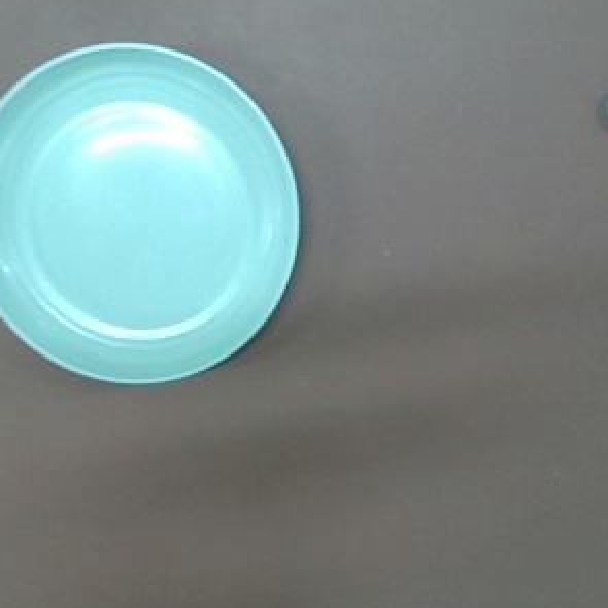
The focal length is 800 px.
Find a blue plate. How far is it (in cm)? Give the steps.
Location: (130, 192)
Endpoints: (130, 44), (130, 382)
Span in the image = 382 - 44 = 338 px
Actual span ≈ 19.6 cm
Depth = focal length × actual span / span in the image = 800 × 19.6 / 338 = 46.4 cm
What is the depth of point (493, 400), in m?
0.513
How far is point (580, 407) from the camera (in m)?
0.513
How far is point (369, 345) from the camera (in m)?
0.506
